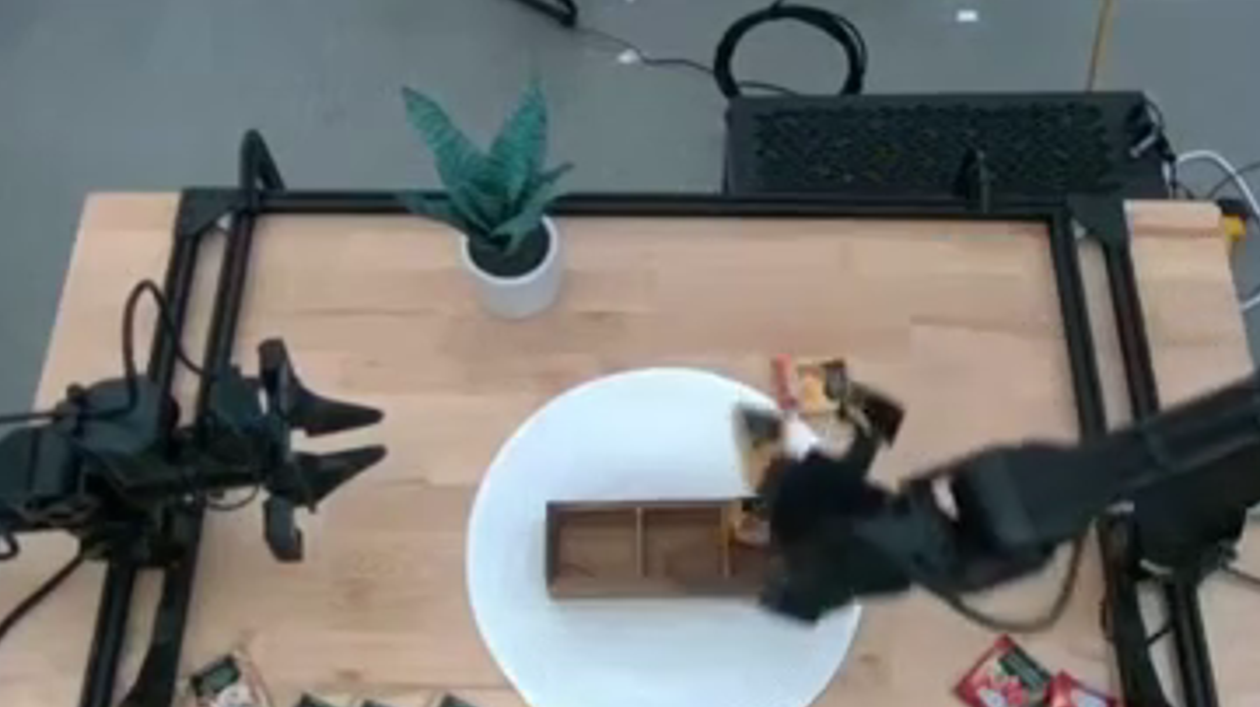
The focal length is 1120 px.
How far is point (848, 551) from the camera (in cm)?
68.3
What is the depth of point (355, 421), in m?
0.916
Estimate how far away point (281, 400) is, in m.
0.913
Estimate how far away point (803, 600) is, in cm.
81.9
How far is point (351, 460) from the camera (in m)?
0.882
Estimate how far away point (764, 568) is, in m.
0.813
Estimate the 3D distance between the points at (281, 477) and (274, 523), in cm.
4.3
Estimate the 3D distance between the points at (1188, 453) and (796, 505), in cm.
24.5
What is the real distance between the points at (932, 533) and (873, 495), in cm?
7.3
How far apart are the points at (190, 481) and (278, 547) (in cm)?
9.4
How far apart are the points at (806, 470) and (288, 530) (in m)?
0.382
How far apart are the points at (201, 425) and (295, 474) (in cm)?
8.5
